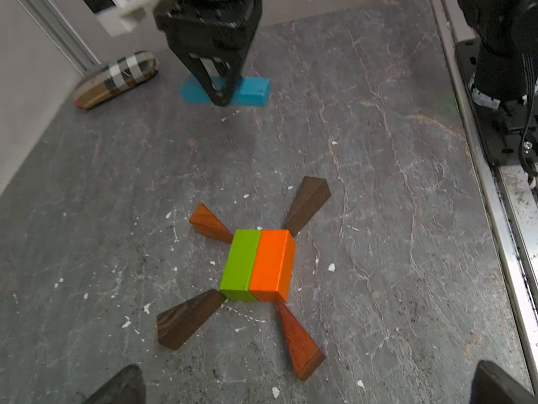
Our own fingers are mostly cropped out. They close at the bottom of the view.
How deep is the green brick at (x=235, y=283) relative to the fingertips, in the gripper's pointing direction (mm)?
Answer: 179 mm
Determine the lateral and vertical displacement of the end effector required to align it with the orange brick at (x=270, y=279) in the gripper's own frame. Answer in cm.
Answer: Left by 3.4 cm and down by 11.0 cm
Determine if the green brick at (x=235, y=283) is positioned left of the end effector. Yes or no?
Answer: Yes
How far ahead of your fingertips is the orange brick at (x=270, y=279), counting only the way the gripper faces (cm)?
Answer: 17.6 cm
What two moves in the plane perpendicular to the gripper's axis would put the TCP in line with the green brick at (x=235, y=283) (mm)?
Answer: Left by 68 mm and down by 116 mm
